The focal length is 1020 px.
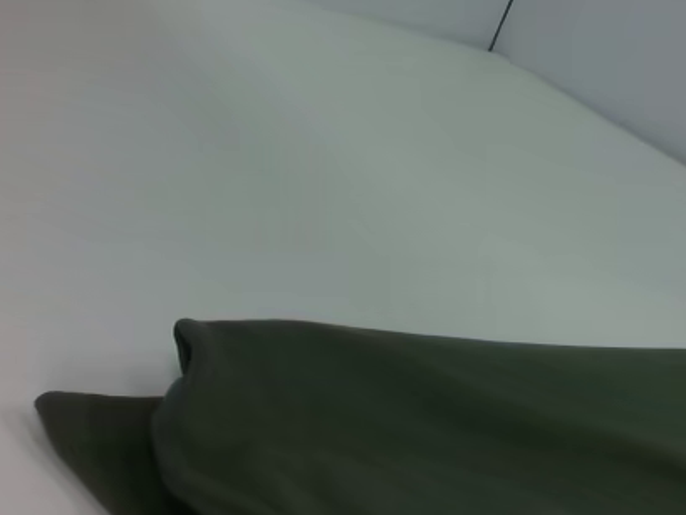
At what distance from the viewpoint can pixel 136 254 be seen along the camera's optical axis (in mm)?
414

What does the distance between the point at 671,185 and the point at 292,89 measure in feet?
1.33

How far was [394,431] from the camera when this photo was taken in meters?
0.34

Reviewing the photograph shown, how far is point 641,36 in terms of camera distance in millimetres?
1133

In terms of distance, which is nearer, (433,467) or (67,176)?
(433,467)

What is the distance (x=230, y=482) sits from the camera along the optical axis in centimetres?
28.4

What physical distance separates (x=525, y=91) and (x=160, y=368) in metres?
0.84

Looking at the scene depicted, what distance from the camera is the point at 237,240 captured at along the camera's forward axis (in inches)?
18.26

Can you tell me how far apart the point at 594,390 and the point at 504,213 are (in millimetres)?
240

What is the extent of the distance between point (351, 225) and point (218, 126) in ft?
0.40

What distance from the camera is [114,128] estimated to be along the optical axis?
53.7 centimetres

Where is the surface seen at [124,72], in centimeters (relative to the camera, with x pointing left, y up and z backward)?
(13.6, 11.5, -63.5)

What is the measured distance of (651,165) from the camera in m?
1.01

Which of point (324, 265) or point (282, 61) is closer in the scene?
point (324, 265)

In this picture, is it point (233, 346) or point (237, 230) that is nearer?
point (233, 346)

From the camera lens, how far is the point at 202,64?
71.8 cm

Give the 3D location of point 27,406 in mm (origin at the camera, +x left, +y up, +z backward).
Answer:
(92, -43, -299)

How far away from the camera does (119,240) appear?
16.53 inches

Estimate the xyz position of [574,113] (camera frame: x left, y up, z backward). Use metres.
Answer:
(-0.252, 0.157, -1.113)

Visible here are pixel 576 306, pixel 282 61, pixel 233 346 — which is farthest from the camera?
pixel 282 61

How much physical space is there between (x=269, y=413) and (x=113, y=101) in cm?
31.6

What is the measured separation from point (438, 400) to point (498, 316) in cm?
14.2

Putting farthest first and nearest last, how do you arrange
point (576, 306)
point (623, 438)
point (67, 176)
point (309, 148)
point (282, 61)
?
point (282, 61)
point (309, 148)
point (576, 306)
point (67, 176)
point (623, 438)
